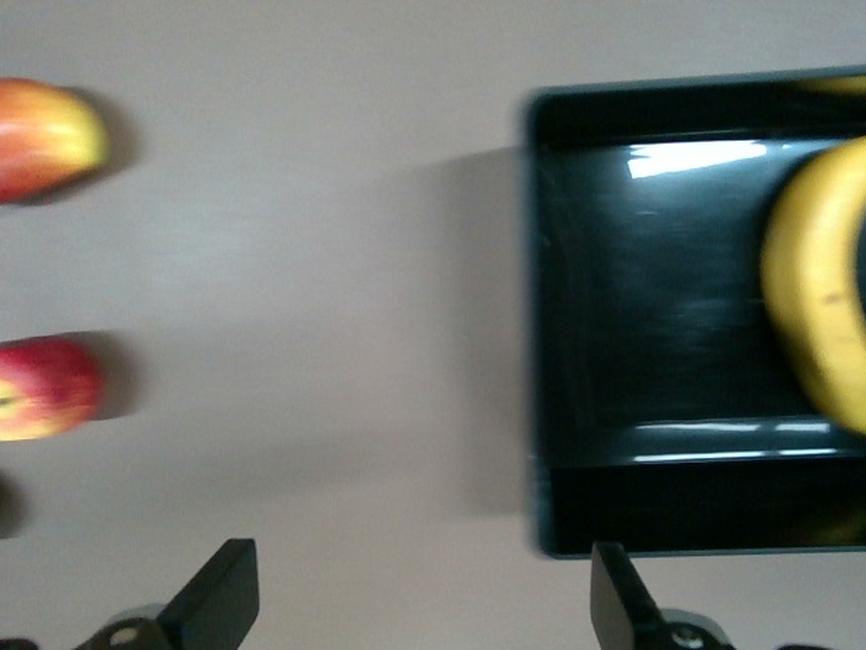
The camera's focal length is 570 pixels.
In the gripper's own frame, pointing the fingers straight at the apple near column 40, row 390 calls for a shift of 10 inches to the left and 1 inch up.
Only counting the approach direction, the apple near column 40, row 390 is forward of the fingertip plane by 8 inches.
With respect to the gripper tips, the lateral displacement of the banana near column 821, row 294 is 9 inches to the right.
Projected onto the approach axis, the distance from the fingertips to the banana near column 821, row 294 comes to 7 inches.
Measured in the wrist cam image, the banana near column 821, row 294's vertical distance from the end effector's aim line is 3 inches up.
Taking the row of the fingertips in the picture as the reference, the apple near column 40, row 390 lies above it.
